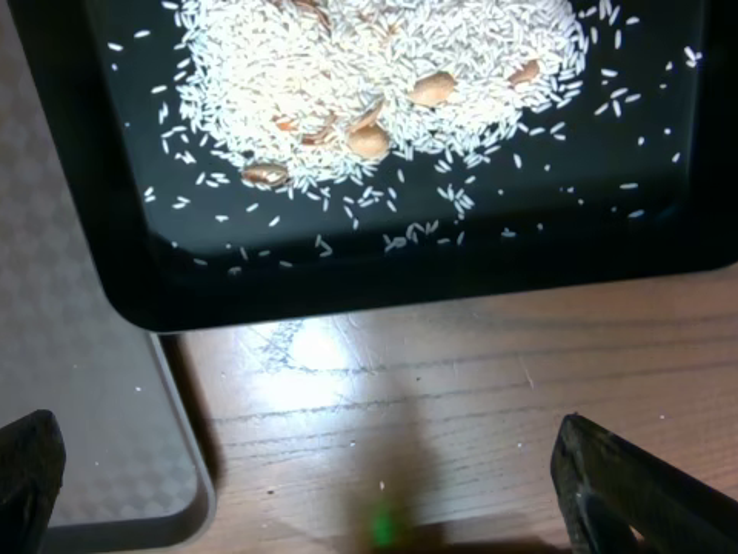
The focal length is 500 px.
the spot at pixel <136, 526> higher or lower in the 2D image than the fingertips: lower
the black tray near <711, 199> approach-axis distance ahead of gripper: 0.132 m
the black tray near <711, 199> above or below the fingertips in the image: above
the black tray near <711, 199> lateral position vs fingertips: 0.172 m to the right
